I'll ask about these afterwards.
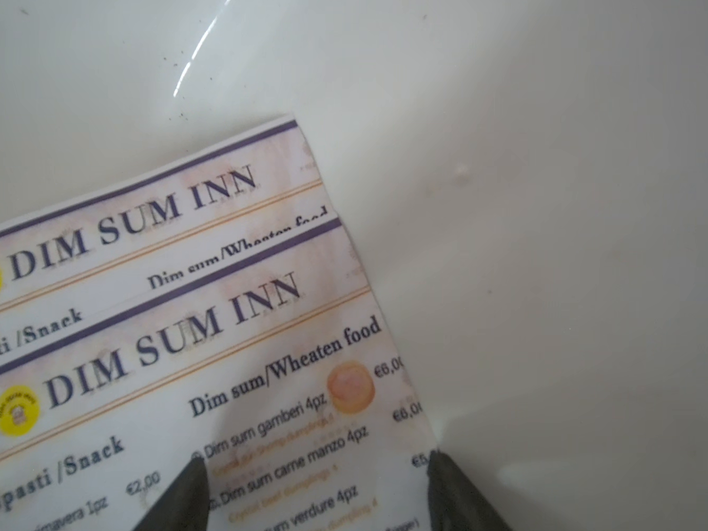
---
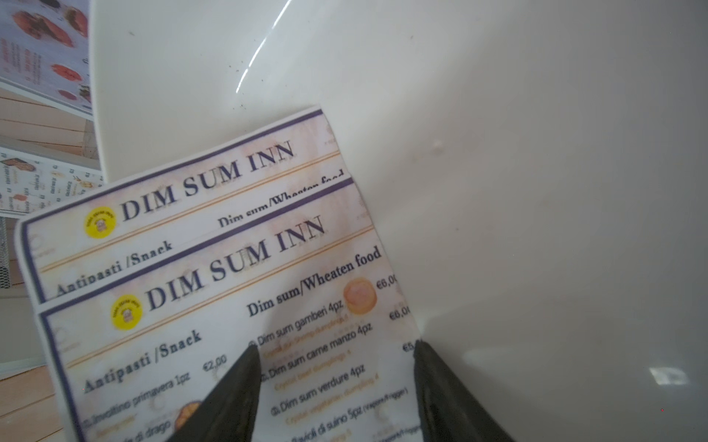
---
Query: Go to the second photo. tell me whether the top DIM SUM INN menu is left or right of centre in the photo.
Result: Left.
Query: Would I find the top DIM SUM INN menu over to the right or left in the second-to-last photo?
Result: Left.
